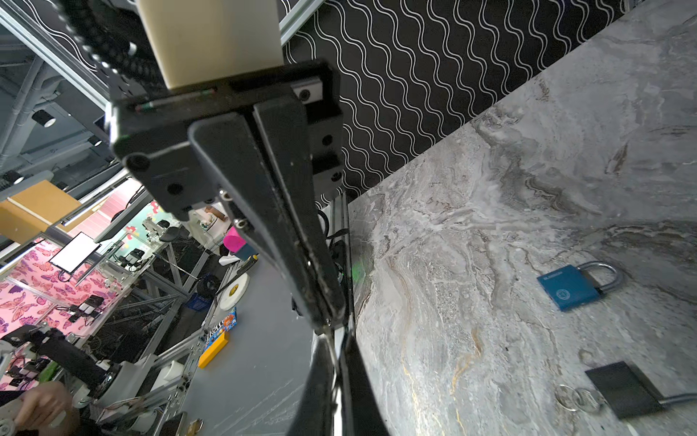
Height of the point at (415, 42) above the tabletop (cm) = 19.1
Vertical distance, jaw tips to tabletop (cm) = 24.2
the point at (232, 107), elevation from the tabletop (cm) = 32.2
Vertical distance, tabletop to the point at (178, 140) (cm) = 32.7
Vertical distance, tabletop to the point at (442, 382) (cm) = 0.0
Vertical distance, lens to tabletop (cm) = 31.7
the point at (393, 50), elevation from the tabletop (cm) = 20.8
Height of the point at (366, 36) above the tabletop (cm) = 26.5
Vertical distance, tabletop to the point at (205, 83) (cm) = 33.6
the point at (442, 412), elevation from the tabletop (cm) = 0.0
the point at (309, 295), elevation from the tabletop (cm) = 26.9
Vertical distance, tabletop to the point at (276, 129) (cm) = 30.7
